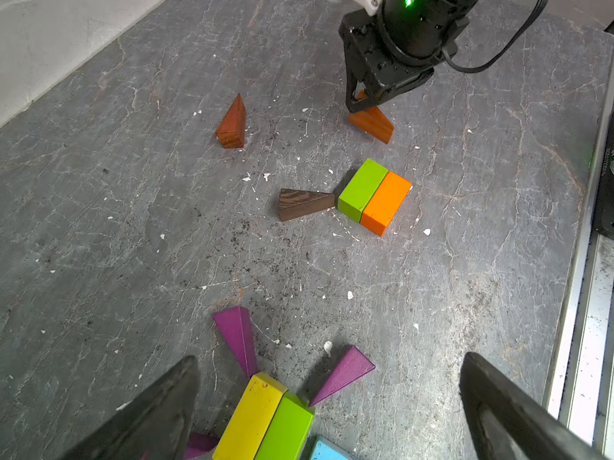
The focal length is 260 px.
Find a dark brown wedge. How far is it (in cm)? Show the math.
Position in the image: (304, 204)
Edges: (276, 204), (330, 208)
Apparent size = sqrt((330 - 276)^2 + (208 - 204)^2) = 54 px
True size ≈ 6.2 cm
Depth = focal length * true size / apparent size = 260 * 6.2 / 54 = 29.9 cm
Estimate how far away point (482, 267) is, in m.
0.286
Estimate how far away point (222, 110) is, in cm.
36.3
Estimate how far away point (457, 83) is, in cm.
38.9
